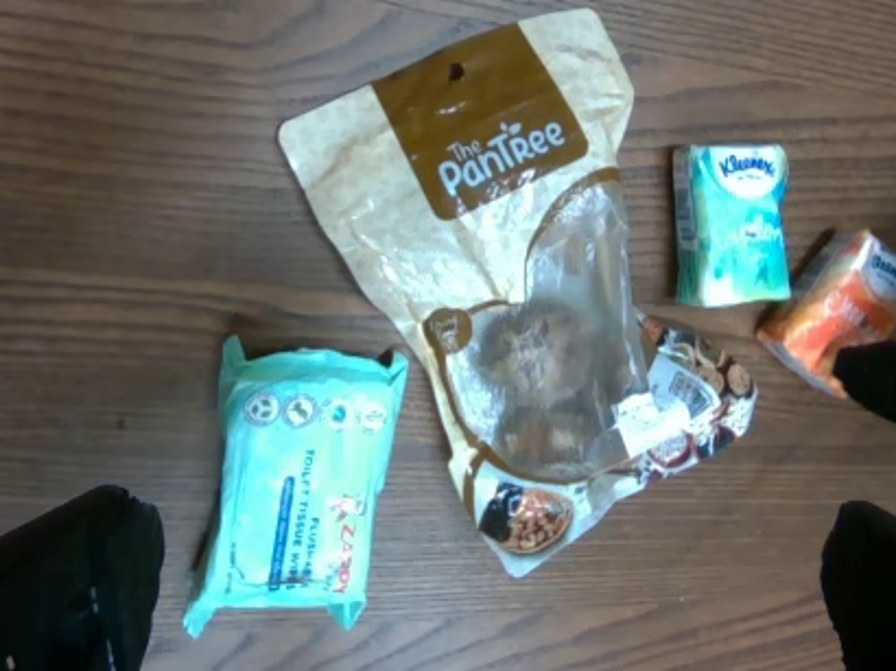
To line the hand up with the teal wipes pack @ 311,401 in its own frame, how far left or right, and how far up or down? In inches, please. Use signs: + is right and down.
[-2.8, 4.0]

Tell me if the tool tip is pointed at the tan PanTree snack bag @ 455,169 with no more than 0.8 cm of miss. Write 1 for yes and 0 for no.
0

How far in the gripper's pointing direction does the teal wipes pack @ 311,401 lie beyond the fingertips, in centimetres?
17.0

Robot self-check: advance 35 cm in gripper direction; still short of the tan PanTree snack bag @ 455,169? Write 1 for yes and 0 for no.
0

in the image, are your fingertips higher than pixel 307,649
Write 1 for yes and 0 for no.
1

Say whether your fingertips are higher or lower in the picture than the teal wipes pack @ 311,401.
lower

